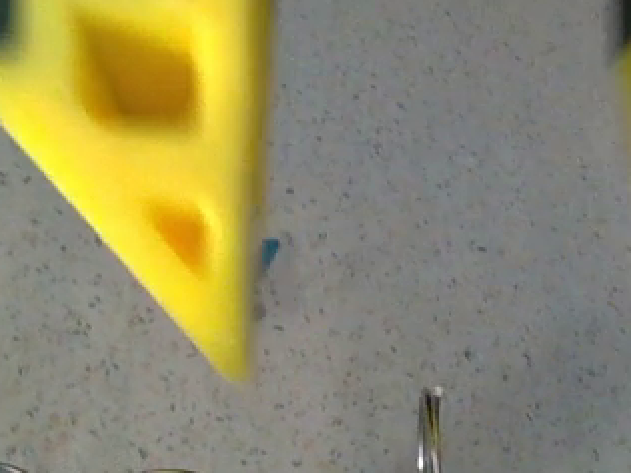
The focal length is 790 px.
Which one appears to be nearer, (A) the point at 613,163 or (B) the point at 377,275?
(B) the point at 377,275

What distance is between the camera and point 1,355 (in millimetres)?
301

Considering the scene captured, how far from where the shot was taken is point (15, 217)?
0.331 m

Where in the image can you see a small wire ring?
(429, 445)

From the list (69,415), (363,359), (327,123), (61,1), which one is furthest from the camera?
(327,123)

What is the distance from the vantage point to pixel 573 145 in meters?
0.478

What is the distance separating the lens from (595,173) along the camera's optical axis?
472mm

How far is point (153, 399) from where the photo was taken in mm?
310

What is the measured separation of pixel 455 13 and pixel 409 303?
0.740ft

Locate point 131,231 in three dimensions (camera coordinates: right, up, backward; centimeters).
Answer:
(-1.8, 0.0, -7.9)

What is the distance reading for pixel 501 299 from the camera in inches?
15.49

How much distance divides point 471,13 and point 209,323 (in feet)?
1.527

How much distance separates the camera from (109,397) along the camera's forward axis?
30.5 centimetres

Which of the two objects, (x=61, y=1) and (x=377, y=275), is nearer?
(x=61, y=1)

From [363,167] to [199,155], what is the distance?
0.333m

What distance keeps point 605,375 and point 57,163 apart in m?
0.367

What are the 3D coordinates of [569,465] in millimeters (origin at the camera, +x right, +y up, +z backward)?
(119, -108, -355)

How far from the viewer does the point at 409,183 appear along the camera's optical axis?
414 mm
